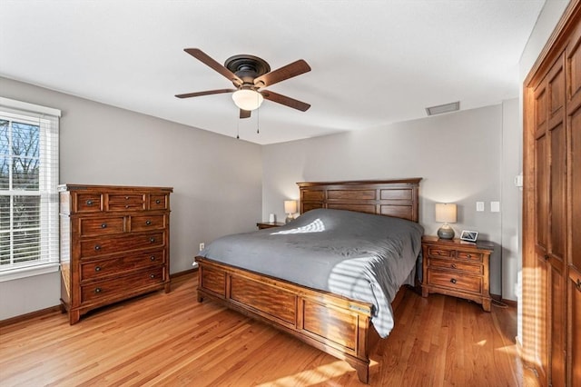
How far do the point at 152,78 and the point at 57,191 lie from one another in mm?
1674

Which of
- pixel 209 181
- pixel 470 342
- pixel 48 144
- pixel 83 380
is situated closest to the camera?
pixel 83 380

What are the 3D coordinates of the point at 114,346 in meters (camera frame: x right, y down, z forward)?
(-1.52, 1.32, 2.17)

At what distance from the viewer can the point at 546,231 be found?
1553 mm

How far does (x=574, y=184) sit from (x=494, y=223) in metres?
2.32

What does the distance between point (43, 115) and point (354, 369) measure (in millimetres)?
3898

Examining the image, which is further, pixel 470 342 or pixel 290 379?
pixel 470 342

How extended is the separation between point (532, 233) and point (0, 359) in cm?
421

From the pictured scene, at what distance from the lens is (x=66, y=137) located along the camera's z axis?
288 cm

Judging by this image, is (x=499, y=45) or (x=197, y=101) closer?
(x=499, y=45)

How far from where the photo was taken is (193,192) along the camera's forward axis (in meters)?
4.20

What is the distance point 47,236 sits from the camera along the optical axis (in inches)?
109

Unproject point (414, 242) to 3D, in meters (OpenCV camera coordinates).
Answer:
(1.52, 0.60, 3.09)

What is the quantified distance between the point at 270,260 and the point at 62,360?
71.1 inches

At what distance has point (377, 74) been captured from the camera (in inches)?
92.8

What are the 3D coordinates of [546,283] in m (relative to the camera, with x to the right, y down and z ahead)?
(1.62, 0.57, 1.60)

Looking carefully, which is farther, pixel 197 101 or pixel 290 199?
pixel 290 199

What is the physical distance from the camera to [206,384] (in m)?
1.75

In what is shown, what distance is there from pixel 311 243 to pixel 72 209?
2438mm

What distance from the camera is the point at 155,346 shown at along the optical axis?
7.13ft

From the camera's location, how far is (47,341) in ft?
7.39

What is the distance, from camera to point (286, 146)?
5.17m

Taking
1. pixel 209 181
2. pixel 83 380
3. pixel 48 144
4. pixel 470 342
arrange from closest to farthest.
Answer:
pixel 83 380 < pixel 470 342 < pixel 48 144 < pixel 209 181
